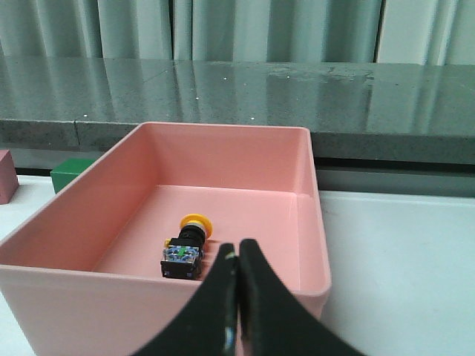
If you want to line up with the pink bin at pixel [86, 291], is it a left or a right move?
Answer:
left
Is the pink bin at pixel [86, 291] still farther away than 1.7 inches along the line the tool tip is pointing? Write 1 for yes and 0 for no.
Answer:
1
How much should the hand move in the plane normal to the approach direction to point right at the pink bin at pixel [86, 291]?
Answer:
4.0 inches left, 3.6 inches down
